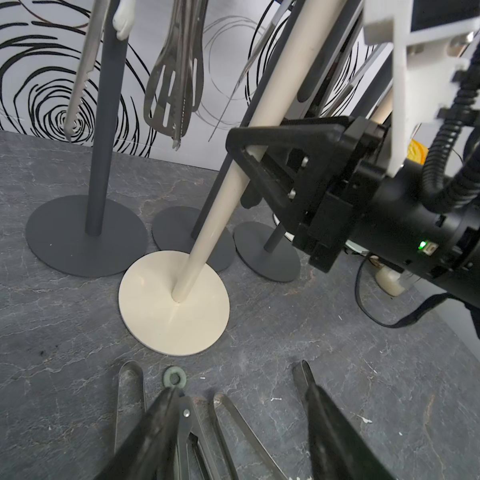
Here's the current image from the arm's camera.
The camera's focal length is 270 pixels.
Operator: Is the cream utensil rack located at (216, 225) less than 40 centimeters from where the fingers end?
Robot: Yep
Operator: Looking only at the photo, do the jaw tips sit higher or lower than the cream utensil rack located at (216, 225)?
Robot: Lower
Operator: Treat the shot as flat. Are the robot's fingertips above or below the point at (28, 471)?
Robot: Above
